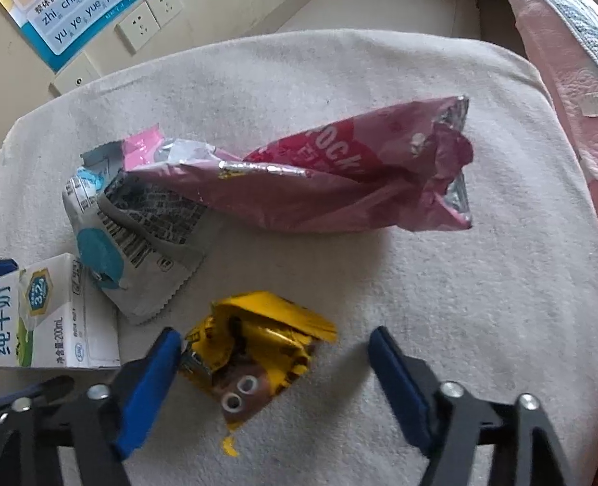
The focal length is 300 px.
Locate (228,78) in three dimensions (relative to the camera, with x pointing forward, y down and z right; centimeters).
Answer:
(17.2, -11.1, -4.5)

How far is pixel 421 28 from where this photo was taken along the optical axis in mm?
858

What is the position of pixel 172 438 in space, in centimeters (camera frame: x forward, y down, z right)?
(10.8, 9.2, -5.8)

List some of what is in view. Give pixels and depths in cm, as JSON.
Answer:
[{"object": "yellow wrapper", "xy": [252, 350], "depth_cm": 9.4}, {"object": "desk", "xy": [421, 288], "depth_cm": 12.6}]

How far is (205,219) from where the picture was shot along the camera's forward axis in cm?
13.3

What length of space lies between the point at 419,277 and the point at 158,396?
0.118 m

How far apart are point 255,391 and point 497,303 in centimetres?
11.9

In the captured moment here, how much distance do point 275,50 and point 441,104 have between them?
5.77 inches

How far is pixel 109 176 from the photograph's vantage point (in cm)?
11.4

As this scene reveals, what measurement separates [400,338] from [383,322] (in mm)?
11

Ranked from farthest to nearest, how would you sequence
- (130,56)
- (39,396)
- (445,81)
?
(130,56) > (445,81) > (39,396)

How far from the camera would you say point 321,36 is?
180 millimetres

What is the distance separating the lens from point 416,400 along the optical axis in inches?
2.77

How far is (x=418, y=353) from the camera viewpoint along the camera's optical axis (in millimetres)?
117

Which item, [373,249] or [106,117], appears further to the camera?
[106,117]

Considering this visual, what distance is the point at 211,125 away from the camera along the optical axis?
0.160 meters

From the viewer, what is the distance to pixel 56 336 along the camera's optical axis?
0.087 meters
